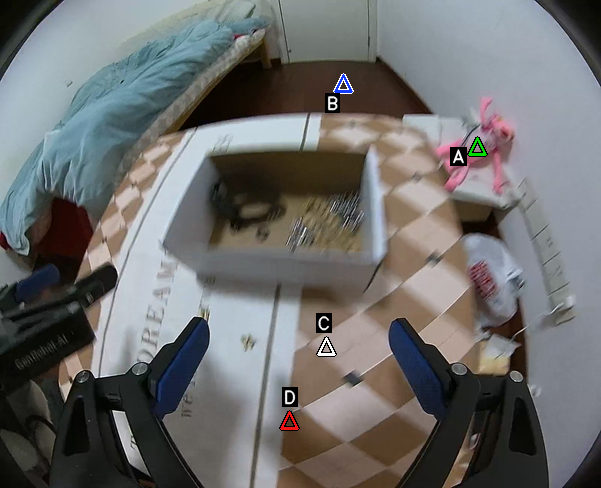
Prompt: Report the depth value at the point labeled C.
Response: From where the picture was taken, the point labeled C is about 19.1 cm away.

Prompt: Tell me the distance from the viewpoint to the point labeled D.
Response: The z-distance from the camera to the point labeled D is 16.2 cm.

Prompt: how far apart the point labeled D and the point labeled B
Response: Measured in 3D, the distance from the point labeled D to the point labeled B is 186.3 cm.

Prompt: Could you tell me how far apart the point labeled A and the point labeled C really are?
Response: Measured point to point, the point labeled A and the point labeled C are 78.8 cm apart.

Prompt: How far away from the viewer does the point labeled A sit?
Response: The photo places the point labeled A at a depth of 52.9 cm.

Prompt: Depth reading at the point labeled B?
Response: From where the picture was taken, the point labeled B is about 133.7 cm away.

